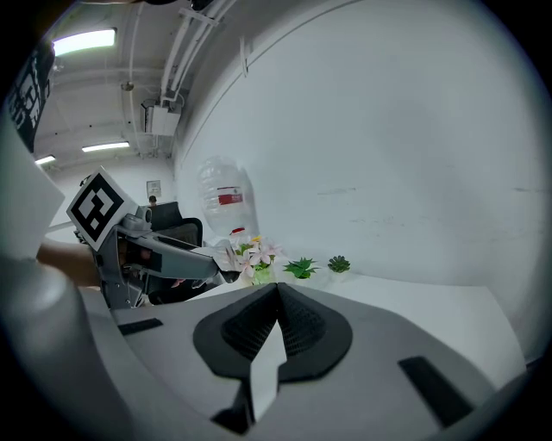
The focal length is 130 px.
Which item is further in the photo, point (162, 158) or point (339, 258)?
point (162, 158)

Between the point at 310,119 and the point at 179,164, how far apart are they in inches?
134.44

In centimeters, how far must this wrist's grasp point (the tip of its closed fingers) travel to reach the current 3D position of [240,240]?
32.3

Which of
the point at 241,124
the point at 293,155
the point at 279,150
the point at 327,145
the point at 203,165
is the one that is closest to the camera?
the point at 327,145

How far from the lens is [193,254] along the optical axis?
128mm

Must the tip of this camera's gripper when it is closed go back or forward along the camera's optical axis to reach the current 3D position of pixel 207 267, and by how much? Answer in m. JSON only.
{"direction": "forward", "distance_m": 0.028}

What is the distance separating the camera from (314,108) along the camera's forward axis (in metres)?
0.45

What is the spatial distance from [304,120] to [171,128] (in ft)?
10.62

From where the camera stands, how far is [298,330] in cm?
7.0

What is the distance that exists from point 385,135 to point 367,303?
520 mm

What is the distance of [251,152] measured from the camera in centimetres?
77.6

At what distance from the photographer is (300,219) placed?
60.9cm

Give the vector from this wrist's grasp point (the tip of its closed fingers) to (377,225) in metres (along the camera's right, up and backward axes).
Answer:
(0.356, 0.031, -0.280)

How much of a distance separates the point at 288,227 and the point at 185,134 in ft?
9.98

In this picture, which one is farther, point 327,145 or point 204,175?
point 204,175

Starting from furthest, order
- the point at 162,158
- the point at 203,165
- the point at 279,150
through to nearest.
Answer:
the point at 162,158
the point at 203,165
the point at 279,150

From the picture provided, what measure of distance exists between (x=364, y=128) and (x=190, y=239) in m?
1.07

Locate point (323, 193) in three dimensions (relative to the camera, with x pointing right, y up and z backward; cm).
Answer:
(19.0, 10.5, -51.2)

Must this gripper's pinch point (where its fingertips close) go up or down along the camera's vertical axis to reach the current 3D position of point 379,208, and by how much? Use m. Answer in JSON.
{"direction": "up", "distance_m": 0.091}

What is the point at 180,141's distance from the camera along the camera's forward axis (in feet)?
8.02

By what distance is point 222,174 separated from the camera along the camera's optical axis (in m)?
0.72

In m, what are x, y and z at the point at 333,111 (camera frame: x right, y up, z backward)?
(0.225, 0.429, -0.407)

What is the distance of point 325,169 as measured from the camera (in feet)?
1.60

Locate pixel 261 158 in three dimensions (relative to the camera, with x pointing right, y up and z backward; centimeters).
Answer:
(-8.7, 35.8, -72.0)

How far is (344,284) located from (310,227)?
0.921 ft

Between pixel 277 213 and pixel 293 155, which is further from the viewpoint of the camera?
pixel 277 213

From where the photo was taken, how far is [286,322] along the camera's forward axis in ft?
0.28
